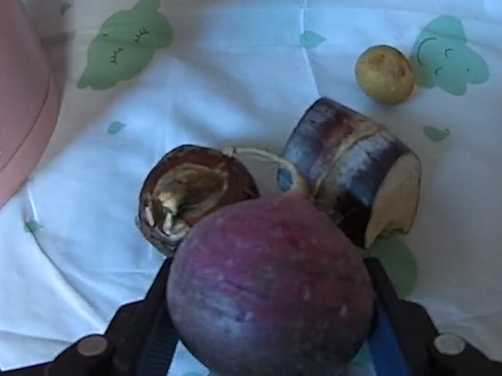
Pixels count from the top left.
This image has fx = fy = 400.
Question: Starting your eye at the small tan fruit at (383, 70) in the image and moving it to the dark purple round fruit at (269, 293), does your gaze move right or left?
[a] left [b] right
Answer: [a] left

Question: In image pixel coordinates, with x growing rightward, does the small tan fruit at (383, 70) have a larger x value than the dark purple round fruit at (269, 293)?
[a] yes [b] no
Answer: [a] yes

